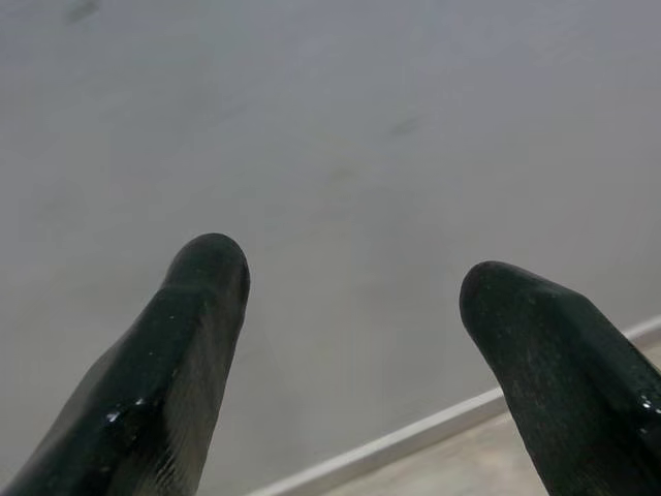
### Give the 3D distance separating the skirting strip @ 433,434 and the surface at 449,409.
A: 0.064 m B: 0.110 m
A: 0.064 m

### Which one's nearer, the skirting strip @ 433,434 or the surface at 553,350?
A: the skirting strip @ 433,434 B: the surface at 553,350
B: the surface at 553,350

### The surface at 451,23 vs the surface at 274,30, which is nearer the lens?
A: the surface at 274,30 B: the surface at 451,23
A: the surface at 274,30

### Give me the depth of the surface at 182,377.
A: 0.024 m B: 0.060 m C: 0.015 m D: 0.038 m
B: 0.060 m

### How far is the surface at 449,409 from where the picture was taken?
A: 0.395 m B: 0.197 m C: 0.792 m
C: 0.792 m

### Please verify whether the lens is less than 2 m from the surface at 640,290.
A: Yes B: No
A: Yes

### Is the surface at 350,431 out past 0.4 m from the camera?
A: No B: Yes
B: Yes

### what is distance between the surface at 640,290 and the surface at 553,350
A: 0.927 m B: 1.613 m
A: 0.927 m

